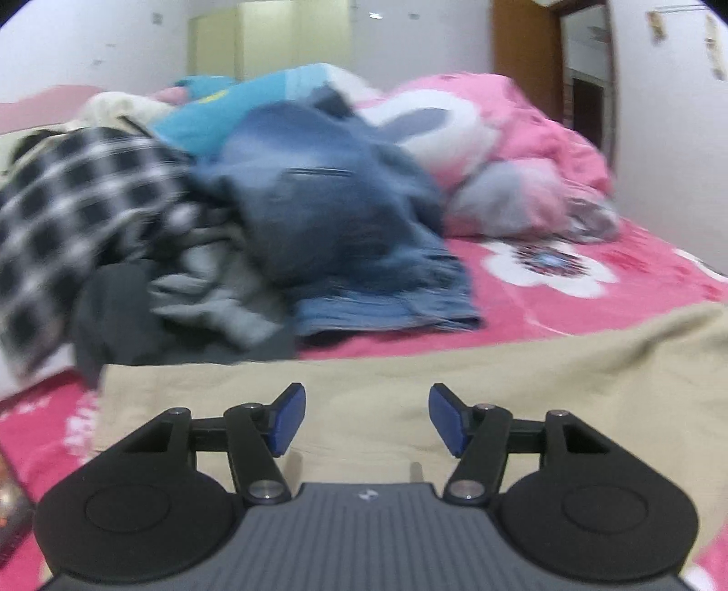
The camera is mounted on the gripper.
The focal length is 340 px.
Operator: Let me know the depth of the dark garment seen at x=118, y=318. (Unit: cm)
Robot: about 22.3 centimeters
Operator: Nearer to camera: the grey sweater seen at x=214, y=296, or the crumpled pink duvet seen at x=514, y=155?
Robot: the grey sweater
Operator: How distant is the dark garment seen at x=118, y=318 from the wooden door seen at x=523, y=55? (Unit: cm)
Robot: about 275.7 centimeters
Operator: closer to camera: pixel x=292, y=228 or the wooden door seen at x=523, y=55?
Robot: pixel x=292, y=228
Operator: At what distance from the camera does pixel x=589, y=103 appear? (Unit: cm)
Robot: about 187.4 centimeters
Operator: Give me the difference in range between pixel x=158, y=58 and pixel x=166, y=519, the first being farther. (Unit: cm)
Robot: about 118.6 centimeters
Operator: Which object, pixel x=78, y=277 or pixel x=426, y=91, has more distance to the camera?
Robot: pixel x=426, y=91
Operator: Compute the depth of pixel x=408, y=113 in camera coordinates. (Unit: cm)
Robot: about 49.2 centimeters
